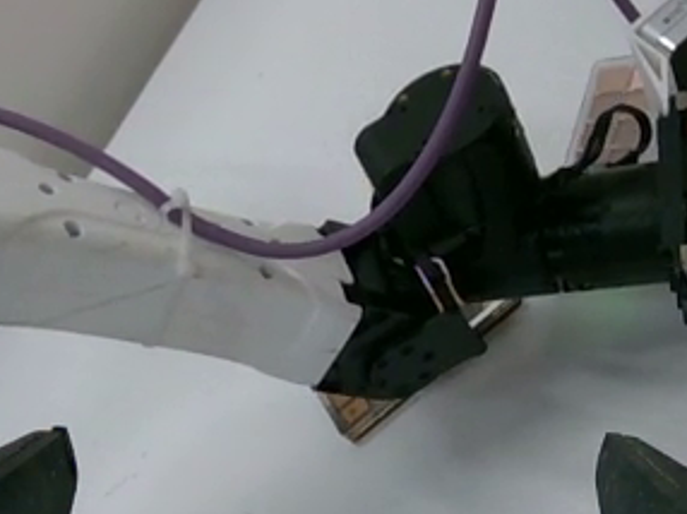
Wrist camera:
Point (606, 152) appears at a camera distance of 21.1 inches.
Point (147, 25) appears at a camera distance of 38.7 inches.
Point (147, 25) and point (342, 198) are 16.8 inches apart.
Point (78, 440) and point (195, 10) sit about 17.8 inches from each other.
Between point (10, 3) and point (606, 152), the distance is 23.4 inches.
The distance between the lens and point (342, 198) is 26.0 inches.
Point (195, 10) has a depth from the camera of 37.0 inches.
